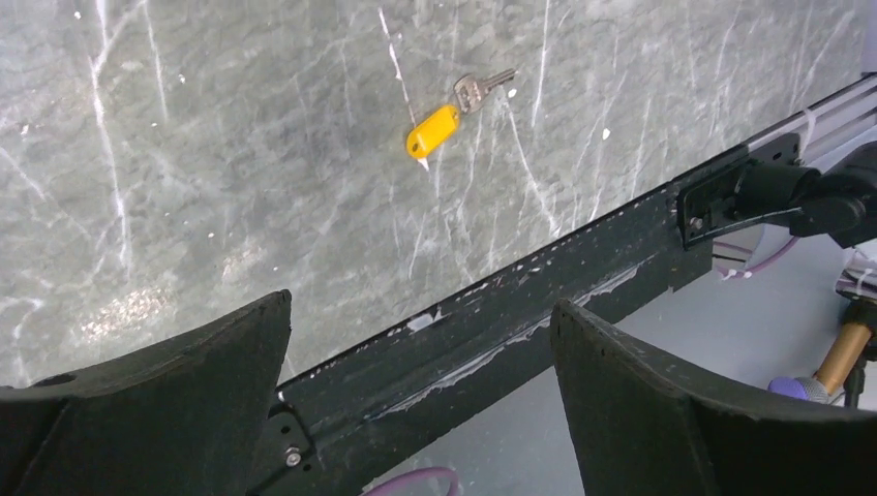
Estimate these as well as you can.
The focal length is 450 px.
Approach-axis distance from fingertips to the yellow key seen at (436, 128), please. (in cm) Still 18.2 centimetres.
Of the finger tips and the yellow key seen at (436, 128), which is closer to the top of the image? The yellow key seen at (436, 128) is closer to the top edge than the finger tips.
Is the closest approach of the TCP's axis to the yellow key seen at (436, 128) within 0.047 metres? no
